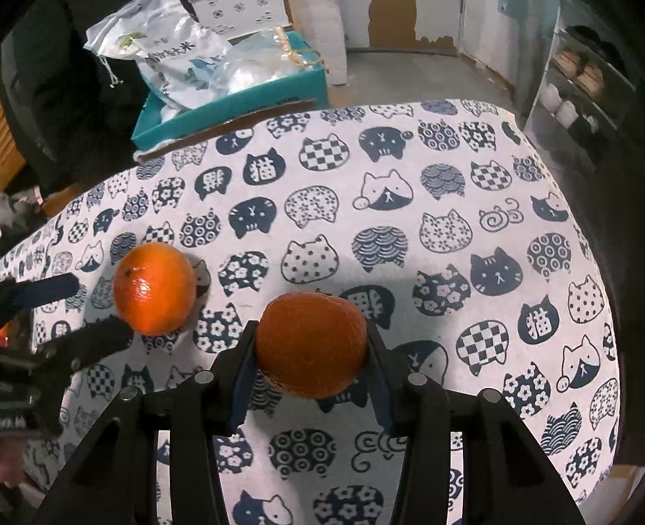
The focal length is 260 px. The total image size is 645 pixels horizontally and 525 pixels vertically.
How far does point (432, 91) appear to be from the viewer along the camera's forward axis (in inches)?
34.92

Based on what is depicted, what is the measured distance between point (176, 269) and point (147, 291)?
0.025m

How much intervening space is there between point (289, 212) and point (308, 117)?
3.75 inches

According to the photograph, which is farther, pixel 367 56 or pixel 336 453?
pixel 367 56

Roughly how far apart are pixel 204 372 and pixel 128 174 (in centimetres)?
27.0

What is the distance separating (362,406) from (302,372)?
0.250 feet

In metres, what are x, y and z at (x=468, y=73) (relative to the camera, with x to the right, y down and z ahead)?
(0.818, -1.032, 0.984)

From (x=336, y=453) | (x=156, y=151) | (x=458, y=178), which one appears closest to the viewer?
(x=336, y=453)

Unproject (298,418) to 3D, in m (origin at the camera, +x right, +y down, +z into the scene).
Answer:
(-0.014, 0.096, 0.140)

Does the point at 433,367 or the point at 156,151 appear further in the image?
the point at 156,151

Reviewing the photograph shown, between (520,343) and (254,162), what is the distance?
25.2cm

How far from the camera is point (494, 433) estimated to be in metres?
0.049

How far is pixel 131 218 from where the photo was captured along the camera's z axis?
0.716 ft

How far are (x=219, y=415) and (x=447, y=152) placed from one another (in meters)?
0.242

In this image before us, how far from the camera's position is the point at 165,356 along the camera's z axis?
166mm

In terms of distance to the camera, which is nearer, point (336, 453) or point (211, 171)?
point (336, 453)

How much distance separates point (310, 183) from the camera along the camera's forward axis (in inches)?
8.16

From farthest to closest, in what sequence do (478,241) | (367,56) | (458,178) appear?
(367,56) > (458,178) > (478,241)

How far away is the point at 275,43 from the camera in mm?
298

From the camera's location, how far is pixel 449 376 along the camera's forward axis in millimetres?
138

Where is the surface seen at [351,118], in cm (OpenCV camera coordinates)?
(2.8, -12.9, 20.9)

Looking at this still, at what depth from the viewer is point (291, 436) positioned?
0.442 ft

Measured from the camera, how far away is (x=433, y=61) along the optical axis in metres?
1.046
